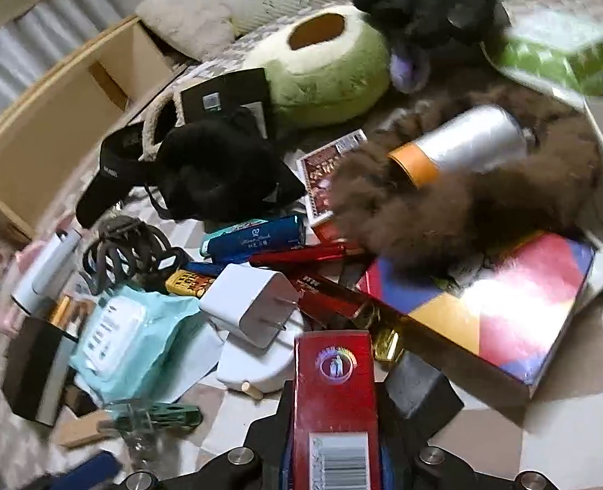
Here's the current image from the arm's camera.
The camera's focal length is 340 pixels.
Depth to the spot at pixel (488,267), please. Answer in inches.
That's 4.5 inches.
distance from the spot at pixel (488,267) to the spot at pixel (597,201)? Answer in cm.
~9.0 centimeters
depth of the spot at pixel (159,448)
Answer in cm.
Around 16.5 centimeters.
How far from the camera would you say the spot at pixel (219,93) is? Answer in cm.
The depth is 26.9 centimeters.
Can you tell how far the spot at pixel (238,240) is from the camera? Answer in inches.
Maybe 9.6 inches.
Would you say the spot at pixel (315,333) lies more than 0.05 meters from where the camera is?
yes
